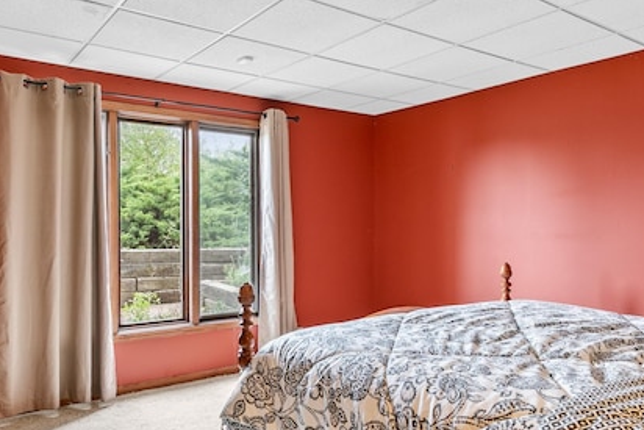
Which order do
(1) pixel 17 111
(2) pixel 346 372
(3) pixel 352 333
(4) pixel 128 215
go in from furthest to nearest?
(4) pixel 128 215
(1) pixel 17 111
(3) pixel 352 333
(2) pixel 346 372

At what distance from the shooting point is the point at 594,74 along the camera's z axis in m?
3.74

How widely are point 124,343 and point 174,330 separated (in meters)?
0.40

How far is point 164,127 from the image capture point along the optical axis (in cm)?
407

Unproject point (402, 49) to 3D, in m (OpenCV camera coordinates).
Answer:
(0.48, -1.02, 3.31)

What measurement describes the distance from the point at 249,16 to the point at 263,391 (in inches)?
73.7

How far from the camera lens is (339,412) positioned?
1.85 meters

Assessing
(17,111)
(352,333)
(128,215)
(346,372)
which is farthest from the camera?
(128,215)

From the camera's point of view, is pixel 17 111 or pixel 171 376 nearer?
pixel 17 111

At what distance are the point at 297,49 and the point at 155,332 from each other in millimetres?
2309

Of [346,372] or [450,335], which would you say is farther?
[450,335]

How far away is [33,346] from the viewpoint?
3.24 meters

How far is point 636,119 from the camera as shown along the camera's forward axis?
354cm

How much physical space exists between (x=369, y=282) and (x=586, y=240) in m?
2.03

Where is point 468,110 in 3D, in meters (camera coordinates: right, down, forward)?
(1.19, -0.87, 4.50)

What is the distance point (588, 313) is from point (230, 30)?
2.43 metres

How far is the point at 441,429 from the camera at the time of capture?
5.01ft

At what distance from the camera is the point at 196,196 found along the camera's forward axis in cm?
413

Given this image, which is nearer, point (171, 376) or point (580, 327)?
point (580, 327)

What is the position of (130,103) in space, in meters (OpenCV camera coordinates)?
(-1.43, -0.83, 3.78)

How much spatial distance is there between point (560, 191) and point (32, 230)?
3.66 m

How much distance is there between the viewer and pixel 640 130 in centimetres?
353

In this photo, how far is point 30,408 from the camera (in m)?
3.21
